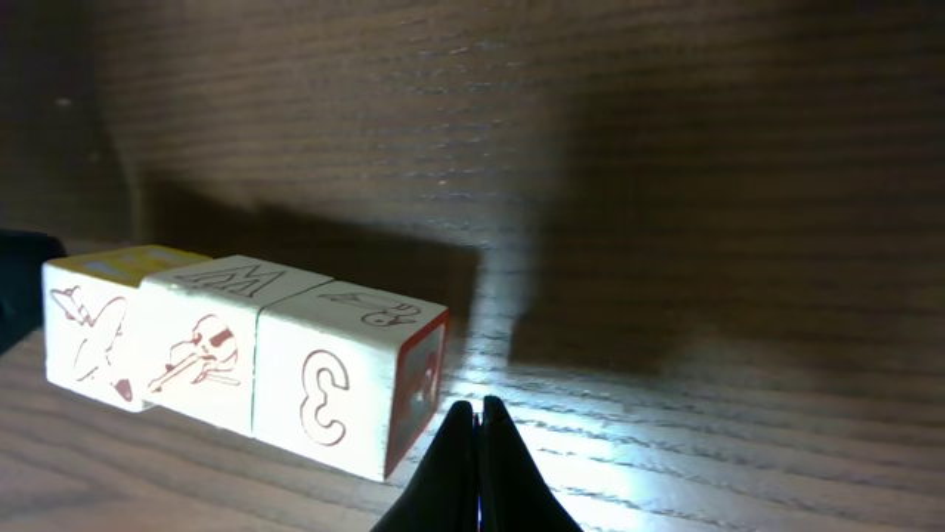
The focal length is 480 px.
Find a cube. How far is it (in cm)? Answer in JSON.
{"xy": [204, 297], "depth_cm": 9.4}
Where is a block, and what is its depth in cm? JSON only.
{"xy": [352, 339], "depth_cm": 8.5}
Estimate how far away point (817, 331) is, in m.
0.091
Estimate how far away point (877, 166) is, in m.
0.084
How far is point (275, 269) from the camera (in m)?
0.118
